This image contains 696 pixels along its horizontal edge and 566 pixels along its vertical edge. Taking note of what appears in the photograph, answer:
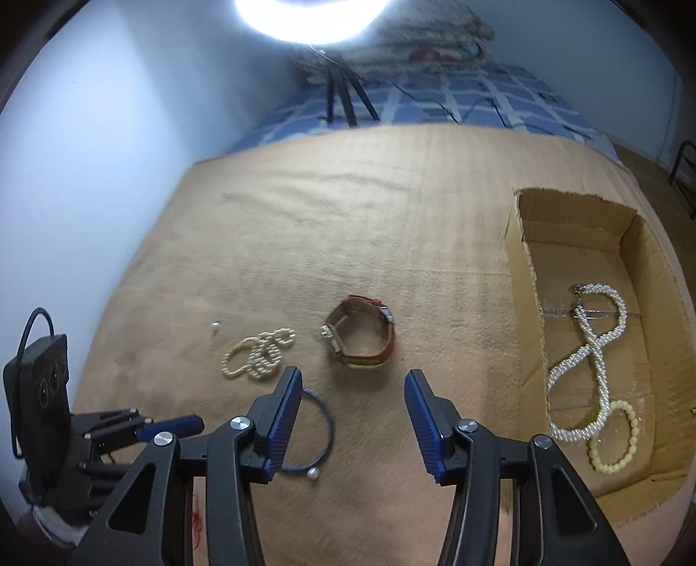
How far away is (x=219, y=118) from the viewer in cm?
56.6

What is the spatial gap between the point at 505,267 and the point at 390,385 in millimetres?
151

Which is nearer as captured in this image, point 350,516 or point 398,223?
point 350,516

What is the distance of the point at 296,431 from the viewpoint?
19.5 centimetres

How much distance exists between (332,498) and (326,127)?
0.625 meters

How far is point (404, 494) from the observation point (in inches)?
5.99

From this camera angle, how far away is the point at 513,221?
7.15 inches

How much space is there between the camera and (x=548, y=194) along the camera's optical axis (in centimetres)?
17.7

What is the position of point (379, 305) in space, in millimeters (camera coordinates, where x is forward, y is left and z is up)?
(215, -25, -2)

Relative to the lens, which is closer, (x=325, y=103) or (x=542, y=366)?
(x=542, y=366)

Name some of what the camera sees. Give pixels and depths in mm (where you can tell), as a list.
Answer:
- blue plaid bedspread (435, 104): 487 mm
- bright lamp (311, 17)
- tan blanket (348, 217): 303 mm

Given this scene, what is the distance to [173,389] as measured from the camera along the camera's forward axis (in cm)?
24.4

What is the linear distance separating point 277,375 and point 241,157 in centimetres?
50.0

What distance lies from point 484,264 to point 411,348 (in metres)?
0.107

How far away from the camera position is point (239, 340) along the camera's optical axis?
0.832ft

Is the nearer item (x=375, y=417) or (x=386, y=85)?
(x=375, y=417)

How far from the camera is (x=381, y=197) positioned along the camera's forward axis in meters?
0.309

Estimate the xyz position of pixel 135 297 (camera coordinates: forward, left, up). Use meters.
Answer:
(0.350, 0.363, 0.010)
